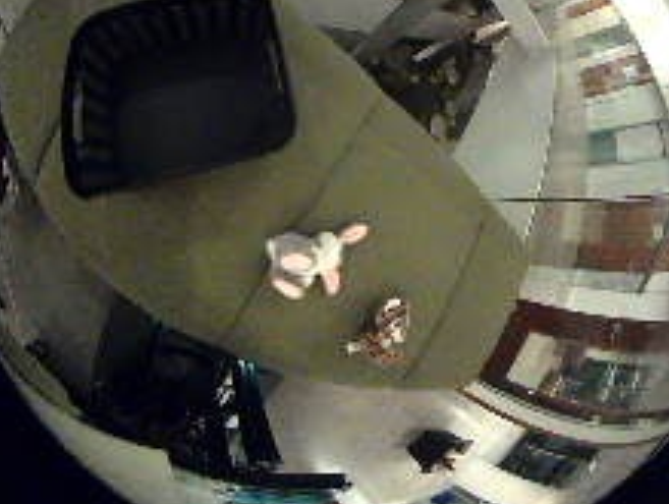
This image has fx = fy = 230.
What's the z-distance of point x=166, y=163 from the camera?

About 357mm.

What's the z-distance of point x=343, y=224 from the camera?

About 531mm.

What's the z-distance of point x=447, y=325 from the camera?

About 773mm.

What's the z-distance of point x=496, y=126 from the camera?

About 2690mm.

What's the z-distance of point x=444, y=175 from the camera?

About 621mm.

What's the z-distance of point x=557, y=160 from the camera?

About 1731mm.

